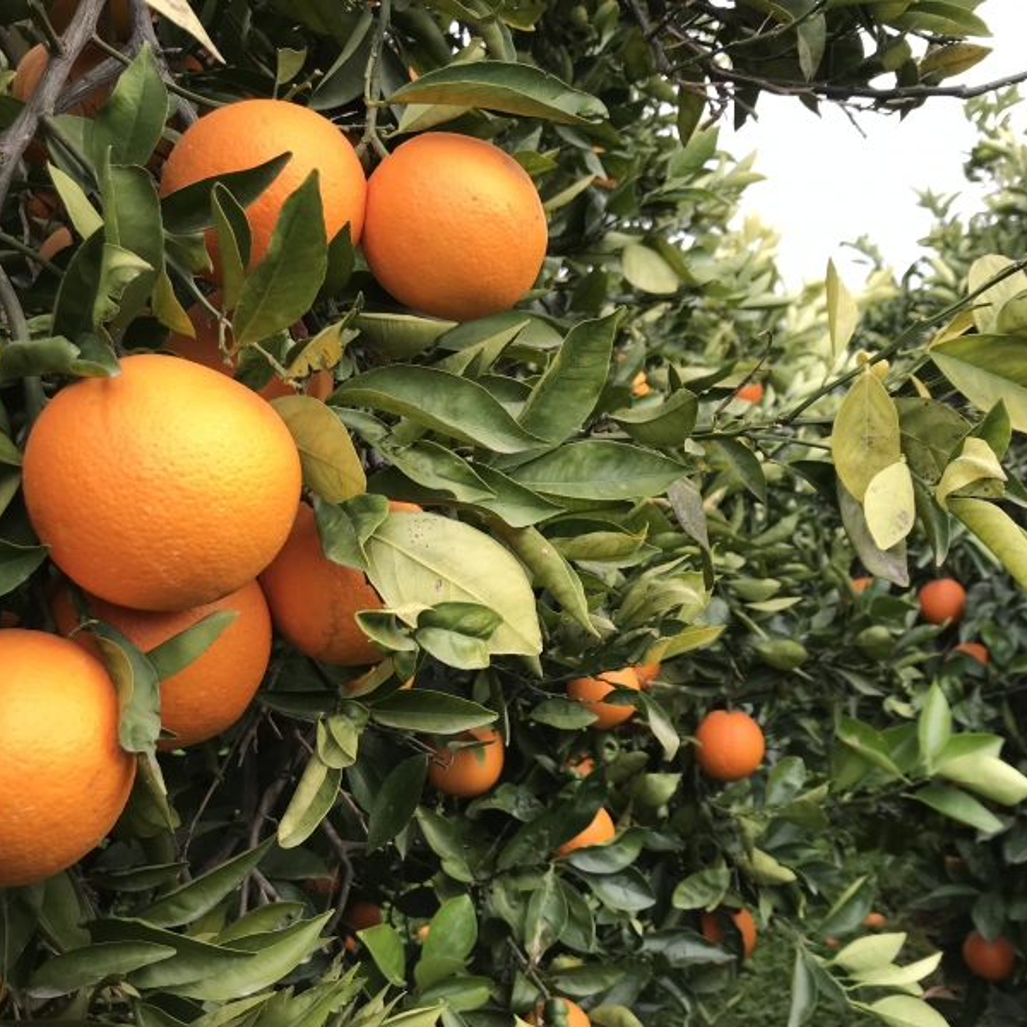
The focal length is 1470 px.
The longest side of the green leaf at 502,91 is approximately 3.1 inches.
The physical width of the orange at 160,485 comes out to 3.3 inches.
From the viewpoint of this photo, the green leaf at 502,91 is 21.3 inches away.
The estimated depth of the orange at 160,485 from the camera is 17.3 inches.
